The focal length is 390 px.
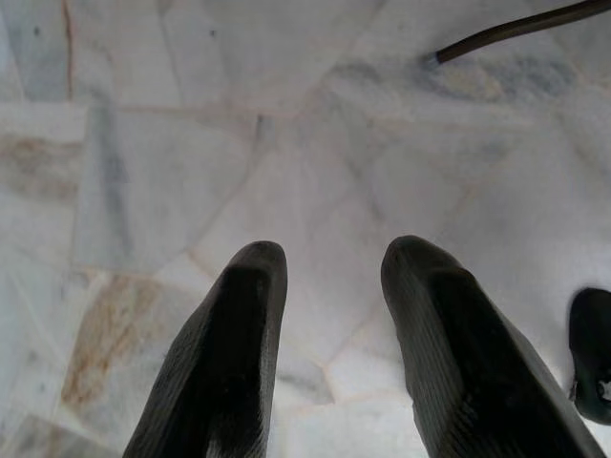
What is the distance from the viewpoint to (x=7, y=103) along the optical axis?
0.827 meters

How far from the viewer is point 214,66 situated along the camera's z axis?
29.67 inches

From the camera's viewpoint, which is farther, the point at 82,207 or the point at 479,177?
the point at 82,207

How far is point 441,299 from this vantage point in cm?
6.5

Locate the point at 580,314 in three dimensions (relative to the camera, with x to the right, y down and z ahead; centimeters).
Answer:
(42.1, 13.1, 59.4)

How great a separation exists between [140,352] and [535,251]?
710mm

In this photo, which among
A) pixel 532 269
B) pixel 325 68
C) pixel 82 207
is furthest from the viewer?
pixel 82 207

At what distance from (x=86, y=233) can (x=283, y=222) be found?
0.411 meters

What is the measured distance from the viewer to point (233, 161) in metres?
0.705

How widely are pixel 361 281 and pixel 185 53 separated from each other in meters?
0.569

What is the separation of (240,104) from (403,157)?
314mm

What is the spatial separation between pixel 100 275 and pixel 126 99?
0.360 metres

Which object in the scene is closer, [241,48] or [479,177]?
[479,177]

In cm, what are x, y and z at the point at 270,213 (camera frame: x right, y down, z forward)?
(-6.6, -2.8, 68.4)

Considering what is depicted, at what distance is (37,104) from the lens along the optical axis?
82.0 centimetres

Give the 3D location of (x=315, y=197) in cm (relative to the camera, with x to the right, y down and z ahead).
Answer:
(1.3, -5.4, 67.3)

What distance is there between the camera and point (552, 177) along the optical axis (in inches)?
24.30

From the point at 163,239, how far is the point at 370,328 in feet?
1.341

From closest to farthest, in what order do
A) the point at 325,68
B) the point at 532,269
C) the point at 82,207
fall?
the point at 532,269 < the point at 325,68 < the point at 82,207

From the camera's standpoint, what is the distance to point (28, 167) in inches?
32.26

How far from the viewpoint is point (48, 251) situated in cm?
79.1

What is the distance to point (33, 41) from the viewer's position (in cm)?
82.2

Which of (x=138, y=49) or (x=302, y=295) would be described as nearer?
(x=302, y=295)
